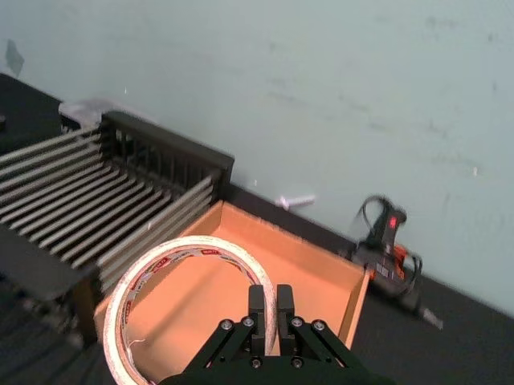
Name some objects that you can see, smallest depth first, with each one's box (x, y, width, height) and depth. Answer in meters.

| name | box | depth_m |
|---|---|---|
| orange cardboard box | [95, 201, 274, 181] | 0.313 |
| black power drill | [350, 196, 93, 133] | 0.377 |
| black metal dish rack | [0, 111, 234, 232] | 0.401 |
| white marker | [275, 195, 41, 15] | 0.492 |

